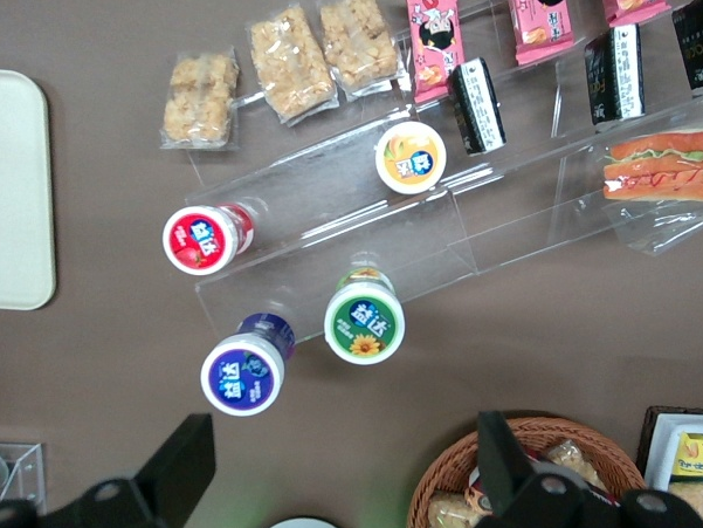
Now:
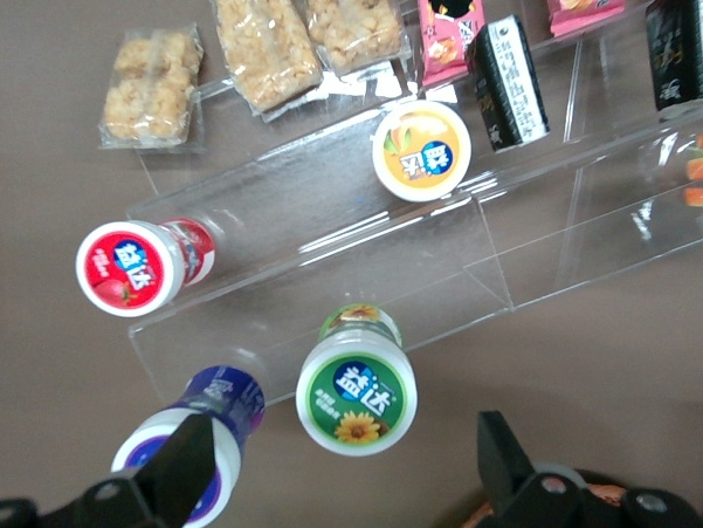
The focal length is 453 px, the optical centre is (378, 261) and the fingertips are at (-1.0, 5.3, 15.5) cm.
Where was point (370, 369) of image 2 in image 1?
[373, 305]
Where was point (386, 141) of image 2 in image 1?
[385, 150]
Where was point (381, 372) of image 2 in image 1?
[381, 308]
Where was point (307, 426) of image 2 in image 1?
[331, 344]
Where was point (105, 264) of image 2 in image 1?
[184, 236]
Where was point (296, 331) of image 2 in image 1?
[318, 288]
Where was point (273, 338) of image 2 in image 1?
[301, 293]
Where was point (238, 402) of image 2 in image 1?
[278, 335]
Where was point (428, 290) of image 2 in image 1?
[415, 259]
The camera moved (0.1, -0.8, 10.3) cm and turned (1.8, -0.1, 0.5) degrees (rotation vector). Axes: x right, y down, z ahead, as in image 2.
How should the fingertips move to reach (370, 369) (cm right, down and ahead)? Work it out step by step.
In image 1: (373, 305)
Lens distortion: small
With the camera's turn undone = (373, 305) rotated by (-1.8, 0.1, -0.5) degrees = (374, 319)
Parallax in y = 319 - 369 = -50 px
Pixels from centre = 319 - 261 = 58 px
Depth = (focal length * move down - pixels from centre * move ahead) / parallax = (453 * (-0.8) - 58 * 10.3) / (-50) = (-362.4 - 597.4) / (-50) = -959.8 / (-50) = 19.2 cm
Right of the camera = (x - centre x) * depth / focal length = (370 - 378) * 19.2 / 453 = -0.3 cm
Down from the camera = (y - centre y) * depth / focal length = (369 - 261) * 19.2 / 453 = 4.6 cm
Offset = (right, down, depth) - fingertips = (-0.3, 4.6, 19.2) - (-1.0, 5.3, 15.5) = (0.7, -0.7, 3.7) cm
Between the fingers? no
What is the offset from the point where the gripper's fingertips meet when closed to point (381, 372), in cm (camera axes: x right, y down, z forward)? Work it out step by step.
In image 1: (381, 308)
Lens distortion: small
With the camera's turn undone = (381, 308) rotated by (-1.8, 0.1, -0.5) degrees = (382, 322)
Parallax in y = 322 - 372 = -50 px
Pixels from centre = 322 - 261 = 61 px
Depth = (focal length * move down - pixels from centre * move ahead) / parallax = (453 * (-0.8) - 61 * 10.3) / (-50) = (-362.4 - 628.3) / (-50) = -990.7 / (-50) = 19.8 cm
Right of the camera = (x - centre x) * depth / focal length = (381 - 378) * 19.8 / 453 = 0.1 cm
Down from the camera = (y - centre y) * depth / focal length = (372 - 261) * 19.8 / 453 = 4.9 cm
Offset = (right, down, depth) - fingertips = (0.1, 4.9, 19.8) - (-1.0, 5.3, 15.5) = (1.1, -0.4, 4.3) cm
Between the fingers? no
